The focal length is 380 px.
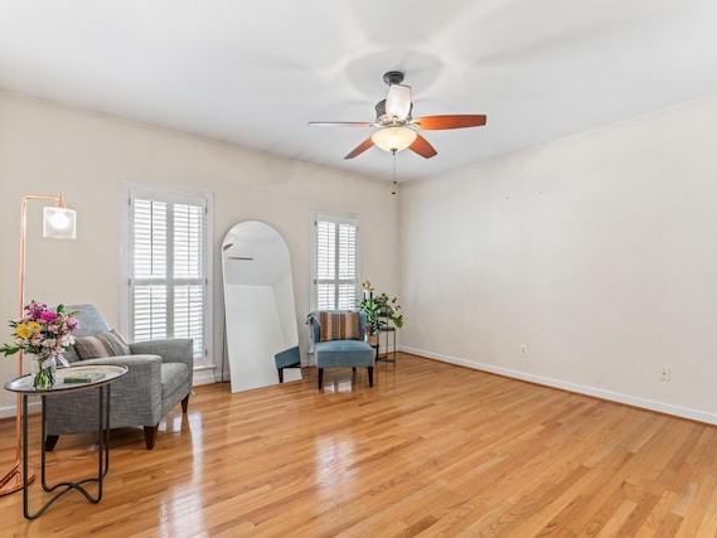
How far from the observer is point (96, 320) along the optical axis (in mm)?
3002

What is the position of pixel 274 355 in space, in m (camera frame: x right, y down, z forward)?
(-0.99, 1.01, 4.37)

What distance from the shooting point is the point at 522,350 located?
4541 millimetres

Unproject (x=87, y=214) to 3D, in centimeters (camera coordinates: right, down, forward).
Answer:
(-255, -51, 350)

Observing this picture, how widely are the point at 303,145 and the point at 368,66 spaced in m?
1.79

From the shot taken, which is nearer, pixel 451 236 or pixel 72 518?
pixel 72 518

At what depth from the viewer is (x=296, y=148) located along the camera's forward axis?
4498 millimetres

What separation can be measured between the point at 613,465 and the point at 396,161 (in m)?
3.87

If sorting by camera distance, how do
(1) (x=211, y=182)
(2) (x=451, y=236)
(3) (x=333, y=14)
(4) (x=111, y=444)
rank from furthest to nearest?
(2) (x=451, y=236) > (1) (x=211, y=182) > (4) (x=111, y=444) > (3) (x=333, y=14)

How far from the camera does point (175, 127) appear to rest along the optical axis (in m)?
3.91

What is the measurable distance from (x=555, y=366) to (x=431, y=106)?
10.1ft

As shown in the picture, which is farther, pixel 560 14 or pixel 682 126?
pixel 682 126

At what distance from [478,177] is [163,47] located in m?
3.84

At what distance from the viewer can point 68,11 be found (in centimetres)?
219

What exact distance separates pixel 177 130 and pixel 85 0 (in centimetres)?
192

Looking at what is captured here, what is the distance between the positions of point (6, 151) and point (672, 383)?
6151mm

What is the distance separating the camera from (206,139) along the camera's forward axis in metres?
4.22

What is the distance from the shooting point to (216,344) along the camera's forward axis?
428 centimetres

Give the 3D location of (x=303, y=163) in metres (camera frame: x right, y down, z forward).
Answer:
(-0.74, -1.41, 5.03)

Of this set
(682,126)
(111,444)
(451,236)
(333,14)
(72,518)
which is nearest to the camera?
(72,518)

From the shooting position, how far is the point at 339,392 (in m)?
3.98

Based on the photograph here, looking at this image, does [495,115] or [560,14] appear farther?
[495,115]

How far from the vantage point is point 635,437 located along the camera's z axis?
9.77 feet
